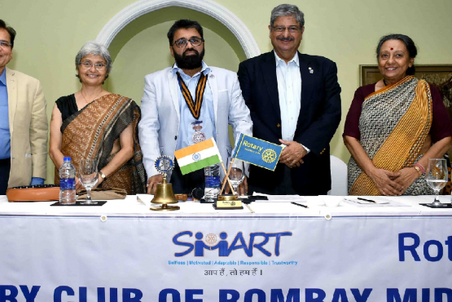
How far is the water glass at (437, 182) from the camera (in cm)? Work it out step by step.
Opposite edges: (437, 158), (437, 207)
Actual size ~ 17.7 cm
Apparent size = 207 - 158 = 49 px
Focal length ~ 460 px
Distance = focal length * actual size / apparent size = 460 * 17.7 / 49 = 166.2 cm
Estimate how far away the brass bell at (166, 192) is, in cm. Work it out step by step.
Opposite edges: (164, 173), (164, 210)
Actual size ~ 12.7 cm
Apparent size = 210 - 173 = 37 px
Distance = focal length * actual size / apparent size = 460 * 12.7 / 37 = 157.9 cm
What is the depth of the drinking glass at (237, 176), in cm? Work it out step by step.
Opposite edges: (235, 159), (237, 193)
Actual size ~ 12.6 cm
Apparent size = sqrt((237 - 235)**2 + (193 - 159)**2) = 34 px
Distance = focal length * actual size / apparent size = 460 * 12.6 / 34 = 170.5 cm
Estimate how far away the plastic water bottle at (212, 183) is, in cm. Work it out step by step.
Opposite edges: (213, 164), (211, 202)
Actual size ~ 14.5 cm
Apparent size = sqrt((213 - 211)**2 + (202 - 164)**2) = 38 px
Distance = focal length * actual size / apparent size = 460 * 14.5 / 38 = 175.5 cm
